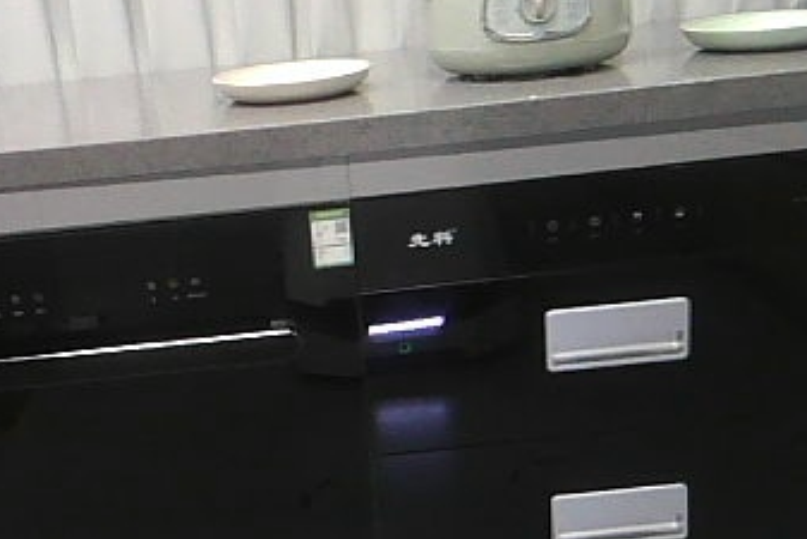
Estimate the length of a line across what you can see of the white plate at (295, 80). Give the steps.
Physical size ~ 16.8 cm
Opposite edges: (221, 88), (364, 74)
Size in pixels = sqrt((364 - 221)**2 + (88 - 74)**2) = 144 px
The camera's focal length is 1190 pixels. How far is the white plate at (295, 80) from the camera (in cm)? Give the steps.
Distance = focal length * physical size / size in pixels = 1190 * 16.8 / 144 = 138.8 cm
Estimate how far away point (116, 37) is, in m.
1.841
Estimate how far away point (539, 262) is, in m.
1.332
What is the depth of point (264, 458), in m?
1.394
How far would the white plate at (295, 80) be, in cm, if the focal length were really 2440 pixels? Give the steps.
Distance = focal length * physical size / size in pixels = 2440 * 16.8 / 144 = 284.7 cm
